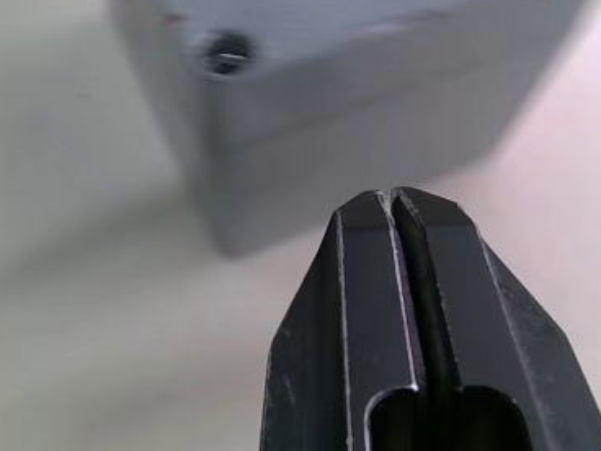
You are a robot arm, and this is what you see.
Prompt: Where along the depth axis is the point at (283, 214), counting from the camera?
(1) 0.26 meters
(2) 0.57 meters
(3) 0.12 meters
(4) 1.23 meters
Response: (3) 0.12 meters

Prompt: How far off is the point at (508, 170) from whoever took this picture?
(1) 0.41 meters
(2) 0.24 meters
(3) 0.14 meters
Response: (3) 0.14 meters

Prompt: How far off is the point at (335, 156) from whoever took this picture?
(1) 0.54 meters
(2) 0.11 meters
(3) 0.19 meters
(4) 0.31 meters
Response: (2) 0.11 meters

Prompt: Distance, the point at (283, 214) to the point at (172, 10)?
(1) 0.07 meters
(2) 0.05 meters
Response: (2) 0.05 meters

